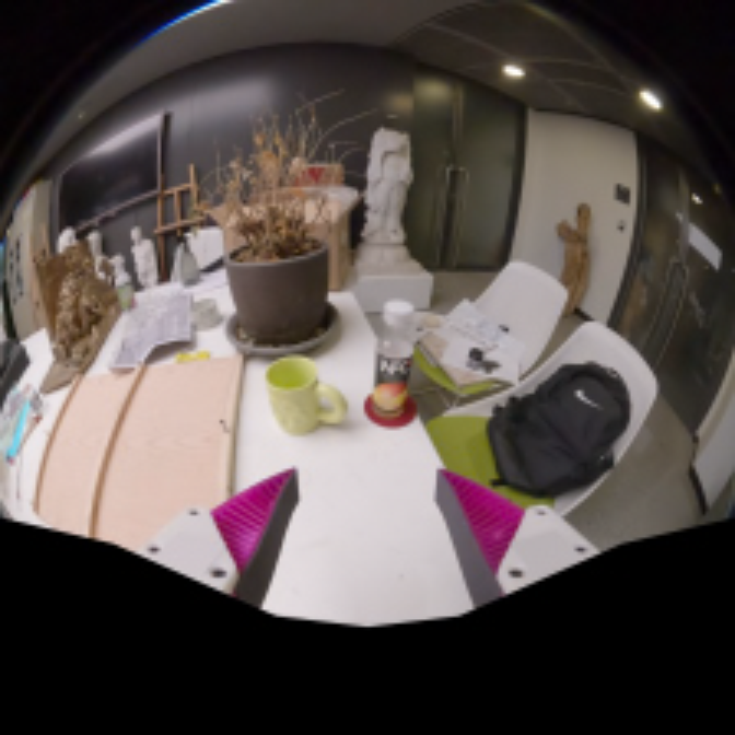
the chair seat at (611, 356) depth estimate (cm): 64.0
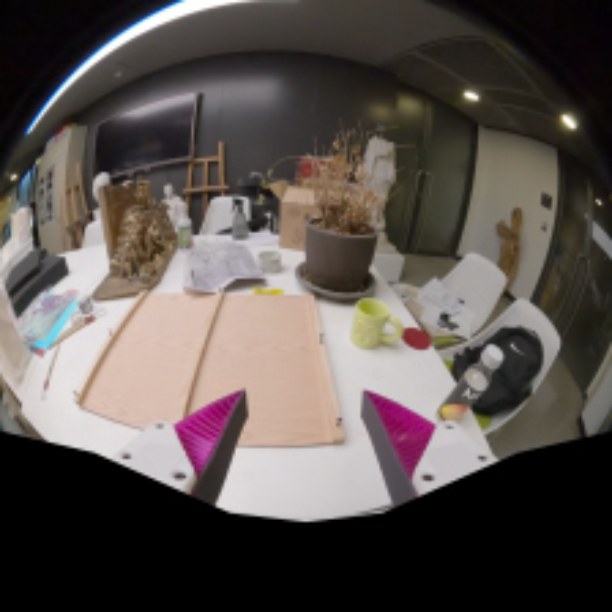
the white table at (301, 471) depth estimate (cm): 30.4
